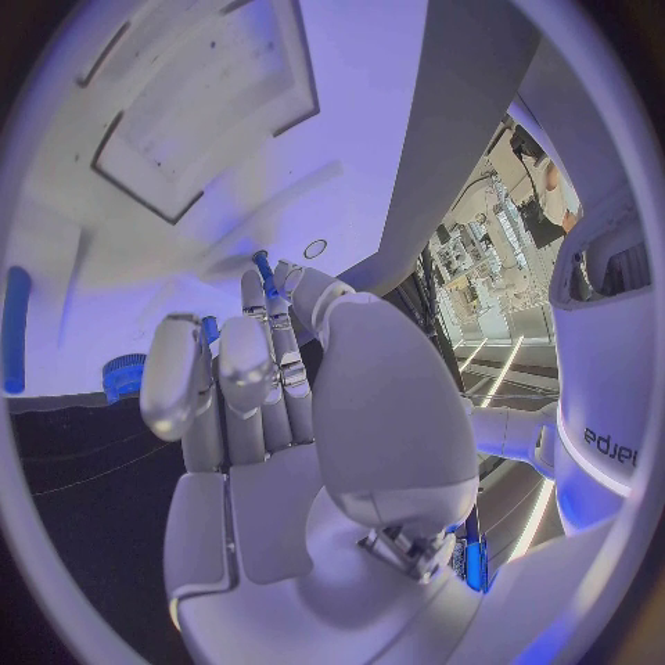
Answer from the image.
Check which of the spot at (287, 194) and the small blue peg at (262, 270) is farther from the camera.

The small blue peg at (262, 270).

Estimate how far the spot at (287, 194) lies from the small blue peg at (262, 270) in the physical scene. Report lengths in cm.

Close to 4.6 cm.

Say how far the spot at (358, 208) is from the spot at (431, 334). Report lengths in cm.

Just about 60.1 cm.

